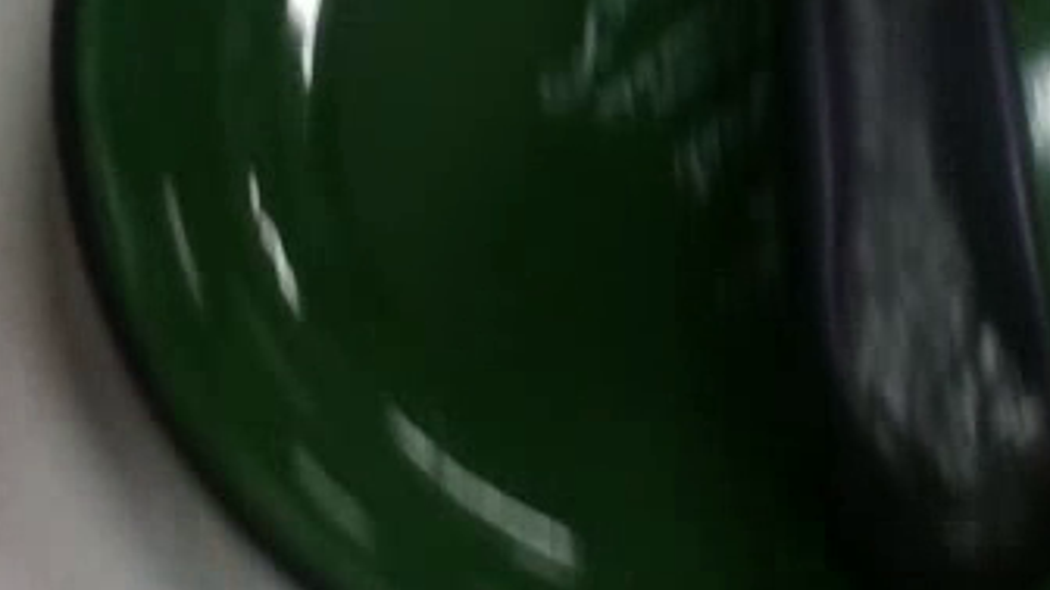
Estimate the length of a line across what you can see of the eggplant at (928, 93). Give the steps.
True span ≈ 3.2 cm
Opposite edges: (796, 106), (1017, 85)
Apparent span = √((1017 - 796)² + (106 - 85)²) = 222 px
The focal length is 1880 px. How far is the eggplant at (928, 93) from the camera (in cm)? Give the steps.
Distance from the camera = focal length × true span / apparent span = 1880 × 3.2 / 222 = 27.1 cm
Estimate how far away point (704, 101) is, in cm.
30.7
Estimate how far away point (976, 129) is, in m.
0.276
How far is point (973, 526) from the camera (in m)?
0.268
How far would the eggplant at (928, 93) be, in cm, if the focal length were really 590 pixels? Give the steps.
Distance from the camera = focal length × true span / apparent span = 590 × 3.2 / 222 = 8.5 cm
